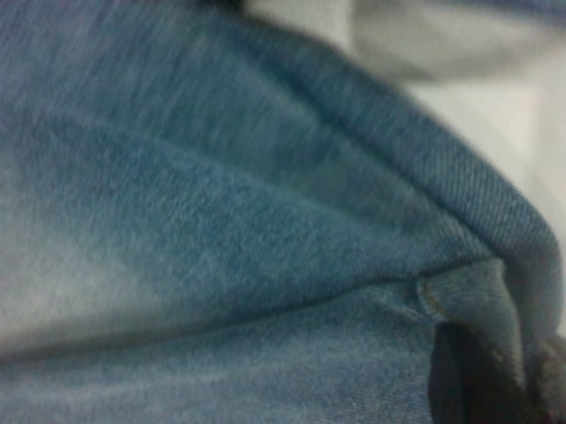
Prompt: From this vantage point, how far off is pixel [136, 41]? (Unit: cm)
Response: About 12.4cm

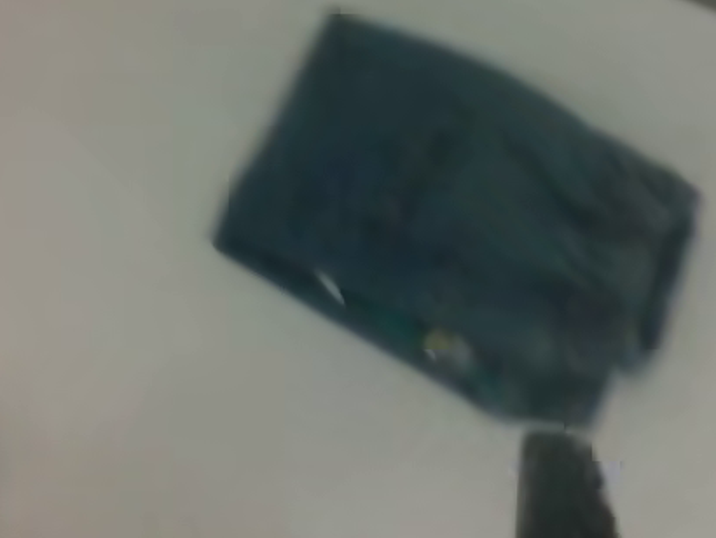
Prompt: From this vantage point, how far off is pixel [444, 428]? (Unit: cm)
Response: About 61.4cm

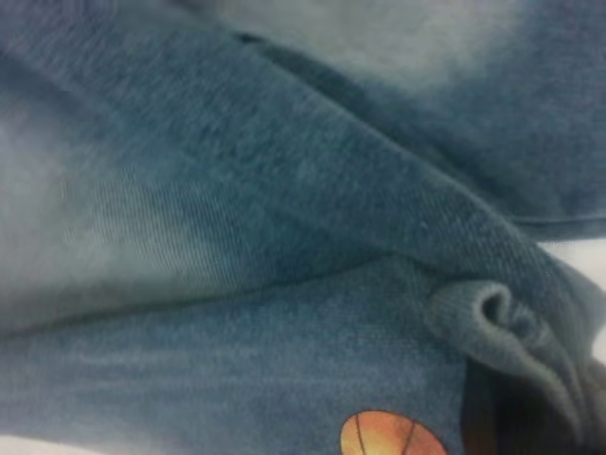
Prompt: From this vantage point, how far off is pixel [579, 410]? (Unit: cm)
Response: About 11.2cm

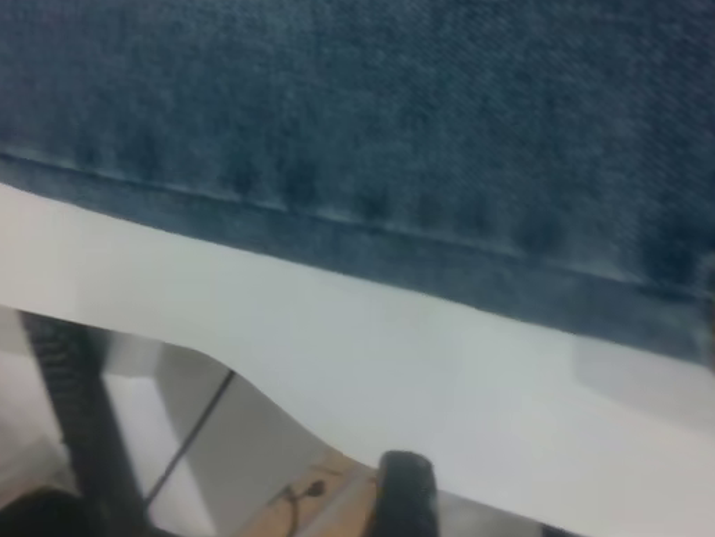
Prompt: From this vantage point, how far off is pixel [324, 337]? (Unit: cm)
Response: About 21.2cm

